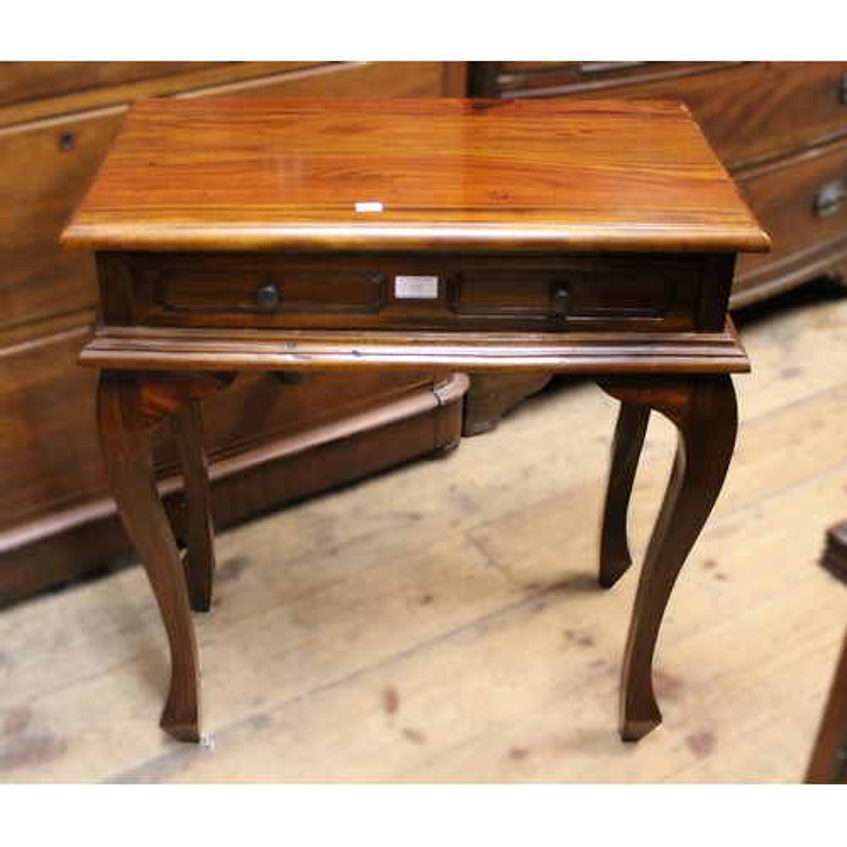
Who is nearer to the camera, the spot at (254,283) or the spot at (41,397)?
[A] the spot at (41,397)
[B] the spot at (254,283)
B

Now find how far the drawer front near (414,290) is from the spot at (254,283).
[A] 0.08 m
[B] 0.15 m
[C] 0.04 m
B

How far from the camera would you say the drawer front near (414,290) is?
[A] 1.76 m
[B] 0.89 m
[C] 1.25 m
A

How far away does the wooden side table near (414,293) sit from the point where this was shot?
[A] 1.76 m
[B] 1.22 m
A

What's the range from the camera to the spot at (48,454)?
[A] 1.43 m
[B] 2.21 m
B

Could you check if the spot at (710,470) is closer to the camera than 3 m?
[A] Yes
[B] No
A

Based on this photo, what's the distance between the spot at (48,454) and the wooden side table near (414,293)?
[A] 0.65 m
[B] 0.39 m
A

